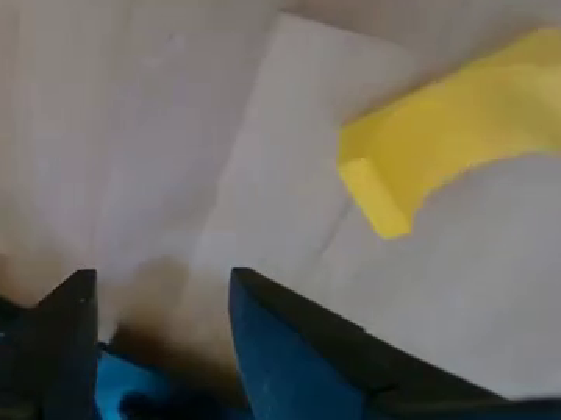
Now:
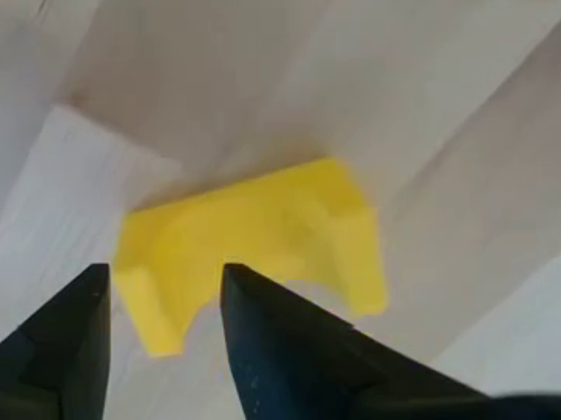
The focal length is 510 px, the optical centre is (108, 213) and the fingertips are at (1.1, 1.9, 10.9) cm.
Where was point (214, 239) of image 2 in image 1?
[437, 124]
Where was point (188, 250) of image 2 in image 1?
[410, 138]
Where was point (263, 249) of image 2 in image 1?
[487, 125]
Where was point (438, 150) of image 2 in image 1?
out of view
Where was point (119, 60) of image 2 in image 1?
out of view
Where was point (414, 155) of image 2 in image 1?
out of view
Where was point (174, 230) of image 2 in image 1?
[393, 122]
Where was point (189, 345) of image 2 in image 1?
[418, 226]
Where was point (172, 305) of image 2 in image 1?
[398, 192]
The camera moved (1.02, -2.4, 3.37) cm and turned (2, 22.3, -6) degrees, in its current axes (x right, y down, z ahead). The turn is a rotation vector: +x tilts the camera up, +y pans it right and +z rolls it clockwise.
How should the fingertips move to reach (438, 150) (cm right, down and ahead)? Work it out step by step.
In image 1: out of view, so can't triangulate
Depth by eye ≈ 13.2 cm
Right of the camera = (x - centre x) × depth / focal length = (438 - 108) × 13.2 / 510 = 8.5 cm
Down from the camera = (y - centre y) × depth / focal length = (150 - 213) × 13.2 / 510 = -1.6 cm
Offset = (right, down, depth) - fingertips = (8.5, -1.6, 13.2) - (1.1, 1.9, 10.9) = (7.4, -3.5, 2.3) cm
Between the fingers? no
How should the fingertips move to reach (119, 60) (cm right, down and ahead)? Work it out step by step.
In image 1: out of view, so can't triangulate
Depth by eye ≈ 13.0 cm
Right of the camera = (x - centre x) × depth / focal length = (119 - 108) × 13.0 / 510 = 0.3 cm
Down from the camera = (y - centre y) × depth / focal length = (60 - 213) × 13.0 / 510 = -3.9 cm
Offset = (right, down, depth) - fingertips = (0.3, -3.9, 13.0) - (1.1, 1.9, 10.9) = (-0.8, -5.8, 2.1) cm
Between the fingers? no
